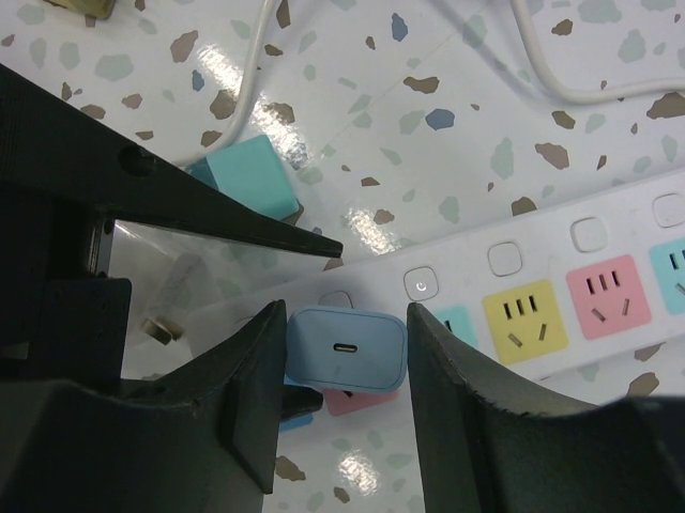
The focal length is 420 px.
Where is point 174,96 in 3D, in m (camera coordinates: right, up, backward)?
(-0.098, 0.093, -0.232)

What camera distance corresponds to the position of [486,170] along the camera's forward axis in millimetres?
231

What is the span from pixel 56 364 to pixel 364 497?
17.0cm

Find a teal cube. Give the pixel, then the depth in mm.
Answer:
(247,176), 205 mm

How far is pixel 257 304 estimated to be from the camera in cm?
21.3

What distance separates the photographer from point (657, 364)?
0.23 metres

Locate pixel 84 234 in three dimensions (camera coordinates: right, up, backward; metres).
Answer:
(-0.086, 0.009, -0.135)

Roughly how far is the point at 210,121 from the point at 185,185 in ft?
0.44

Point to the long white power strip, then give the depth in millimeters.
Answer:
(546, 258), 199 millimeters

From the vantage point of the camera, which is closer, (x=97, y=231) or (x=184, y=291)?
(x=97, y=231)

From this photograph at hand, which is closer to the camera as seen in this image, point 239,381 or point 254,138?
point 239,381

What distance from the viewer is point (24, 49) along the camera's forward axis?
0.23 meters

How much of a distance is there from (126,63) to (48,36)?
4.7 cm

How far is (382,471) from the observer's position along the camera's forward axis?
0.23 meters

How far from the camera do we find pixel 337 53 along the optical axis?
9.17 inches

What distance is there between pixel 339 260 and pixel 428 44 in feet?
0.43

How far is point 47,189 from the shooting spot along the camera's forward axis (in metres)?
0.09

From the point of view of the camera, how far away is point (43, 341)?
0.11 meters

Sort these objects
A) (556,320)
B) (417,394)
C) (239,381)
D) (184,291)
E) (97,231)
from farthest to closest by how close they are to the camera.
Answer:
1. (184,291)
2. (556,320)
3. (97,231)
4. (417,394)
5. (239,381)
